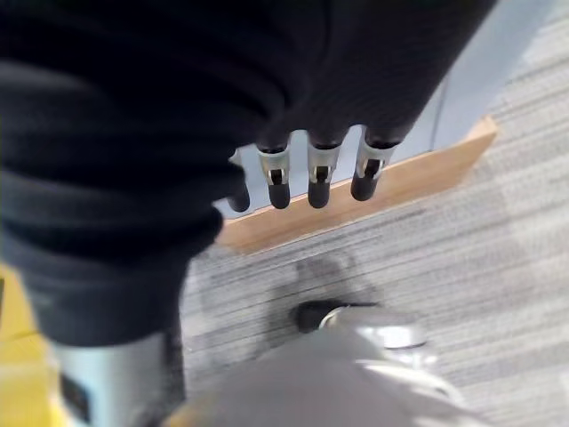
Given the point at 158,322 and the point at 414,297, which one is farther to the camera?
the point at 414,297

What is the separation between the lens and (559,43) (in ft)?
1.811

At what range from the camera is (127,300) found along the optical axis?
6.4 cm

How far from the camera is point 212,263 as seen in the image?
2.051 feet

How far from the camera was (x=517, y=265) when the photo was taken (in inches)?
21.17

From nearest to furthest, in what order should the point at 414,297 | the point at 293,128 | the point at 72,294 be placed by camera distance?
the point at 72,294, the point at 293,128, the point at 414,297

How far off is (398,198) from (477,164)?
0.193m

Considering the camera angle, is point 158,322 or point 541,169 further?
point 541,169

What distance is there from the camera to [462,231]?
571mm

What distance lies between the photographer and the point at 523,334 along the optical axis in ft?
1.674

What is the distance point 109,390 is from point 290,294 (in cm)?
52.4

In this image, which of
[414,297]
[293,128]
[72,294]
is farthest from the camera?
[414,297]

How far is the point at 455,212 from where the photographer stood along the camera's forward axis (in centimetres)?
58.2

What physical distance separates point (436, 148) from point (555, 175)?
0.379 meters

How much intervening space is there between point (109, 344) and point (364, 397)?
16.8 centimetres

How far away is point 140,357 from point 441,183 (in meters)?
0.607

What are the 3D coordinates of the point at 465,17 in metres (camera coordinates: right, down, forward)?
(0.043, -0.047, 0.062)

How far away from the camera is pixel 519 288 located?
20.79 inches

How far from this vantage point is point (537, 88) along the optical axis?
0.576 meters

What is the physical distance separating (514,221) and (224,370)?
2.138 ft

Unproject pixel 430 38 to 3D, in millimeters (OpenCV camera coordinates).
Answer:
(37, -44, 65)

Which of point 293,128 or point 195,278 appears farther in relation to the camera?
point 195,278

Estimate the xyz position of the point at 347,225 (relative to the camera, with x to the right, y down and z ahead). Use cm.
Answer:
(16.8, -0.4, 61.6)
